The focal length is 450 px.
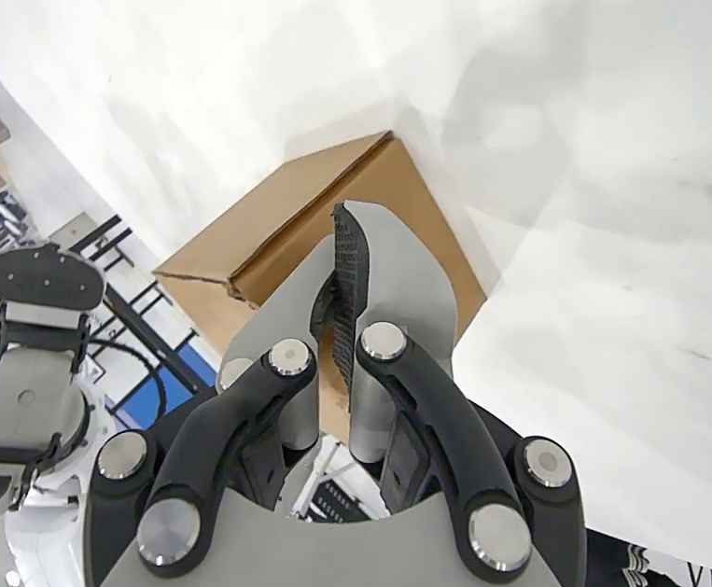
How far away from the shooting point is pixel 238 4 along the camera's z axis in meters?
0.156

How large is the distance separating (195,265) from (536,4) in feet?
0.418

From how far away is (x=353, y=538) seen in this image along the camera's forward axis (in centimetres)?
6.4

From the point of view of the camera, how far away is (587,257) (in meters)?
0.144

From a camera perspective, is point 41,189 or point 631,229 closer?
point 631,229

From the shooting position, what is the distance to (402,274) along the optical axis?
0.324ft

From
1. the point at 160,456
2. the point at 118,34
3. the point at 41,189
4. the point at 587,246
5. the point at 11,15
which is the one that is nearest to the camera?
the point at 160,456

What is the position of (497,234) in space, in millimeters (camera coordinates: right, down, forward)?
(48, -20, 164)

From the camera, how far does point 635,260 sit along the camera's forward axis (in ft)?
0.436

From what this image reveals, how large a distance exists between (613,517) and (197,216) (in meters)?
0.347

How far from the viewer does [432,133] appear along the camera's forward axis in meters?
0.147

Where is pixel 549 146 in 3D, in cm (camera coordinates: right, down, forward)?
(5.3, -4.0, 12.3)

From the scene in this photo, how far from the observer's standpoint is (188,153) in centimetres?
27.9

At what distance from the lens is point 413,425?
0.271ft

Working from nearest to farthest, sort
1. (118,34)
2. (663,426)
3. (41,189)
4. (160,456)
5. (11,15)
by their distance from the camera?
(160,456) → (663,426) → (118,34) → (11,15) → (41,189)

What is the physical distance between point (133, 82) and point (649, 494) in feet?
1.190

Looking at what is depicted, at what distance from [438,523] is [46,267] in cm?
26.1

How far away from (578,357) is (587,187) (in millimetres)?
87

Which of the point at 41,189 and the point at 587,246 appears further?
the point at 41,189

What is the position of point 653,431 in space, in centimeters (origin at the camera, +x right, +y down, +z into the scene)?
(11.9, 5.7, 18.9)

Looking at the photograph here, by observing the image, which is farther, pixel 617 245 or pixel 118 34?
pixel 118 34

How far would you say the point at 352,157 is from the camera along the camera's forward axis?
15.8cm

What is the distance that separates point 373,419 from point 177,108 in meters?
0.228
